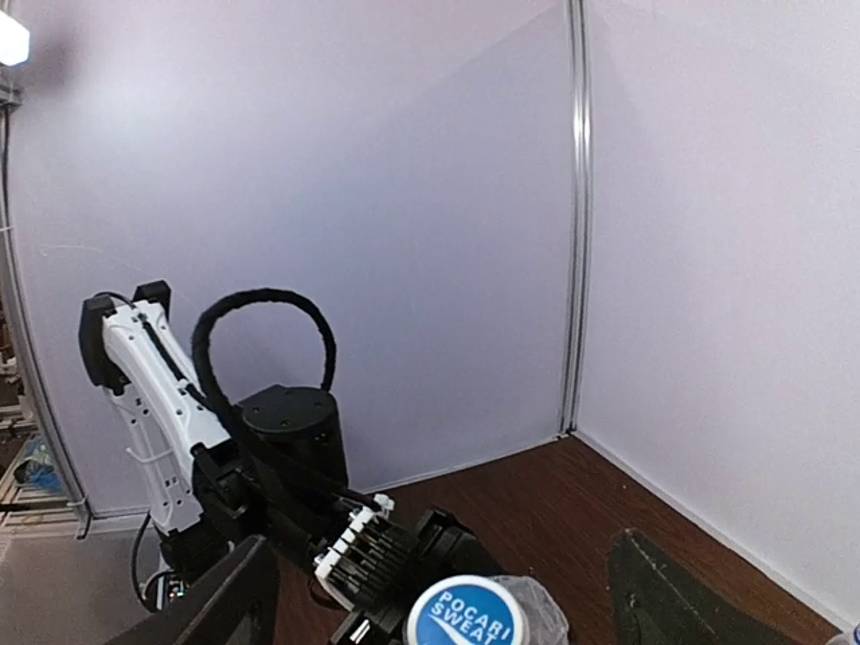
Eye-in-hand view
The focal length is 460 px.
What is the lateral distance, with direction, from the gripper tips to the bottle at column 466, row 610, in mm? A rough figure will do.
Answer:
right: 6 mm
